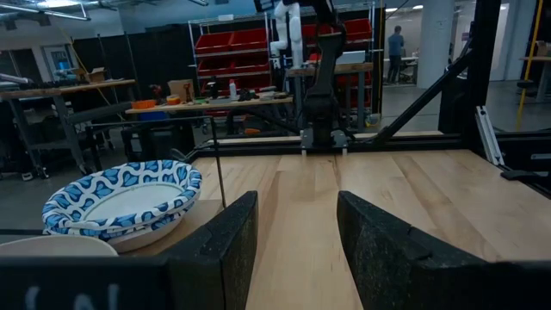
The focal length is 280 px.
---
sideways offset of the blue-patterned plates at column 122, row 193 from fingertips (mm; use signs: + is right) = -249
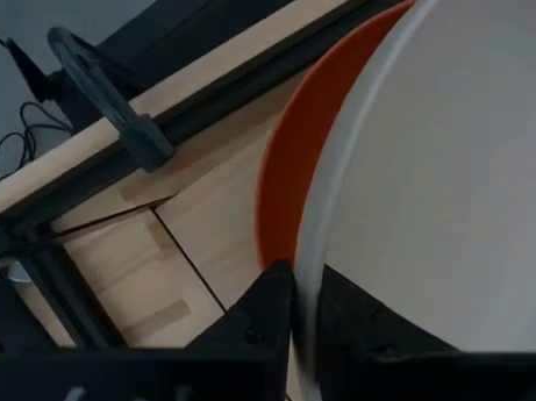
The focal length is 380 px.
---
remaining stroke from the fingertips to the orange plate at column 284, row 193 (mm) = 64
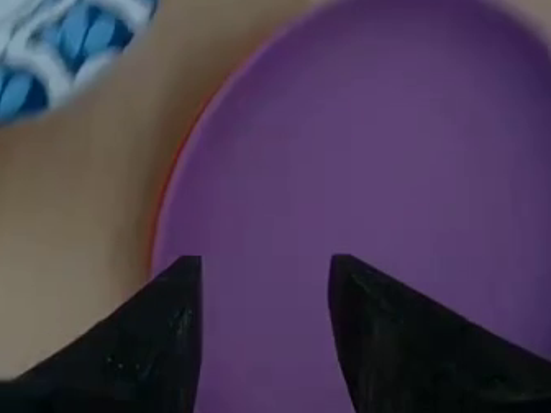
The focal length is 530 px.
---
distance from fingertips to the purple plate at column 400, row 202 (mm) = 139
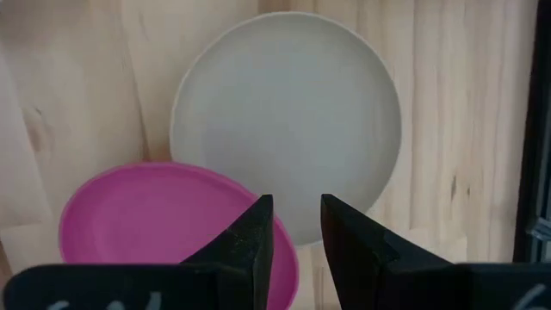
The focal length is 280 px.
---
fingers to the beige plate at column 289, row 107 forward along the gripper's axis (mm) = 161
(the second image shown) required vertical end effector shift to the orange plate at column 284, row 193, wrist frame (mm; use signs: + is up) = 6
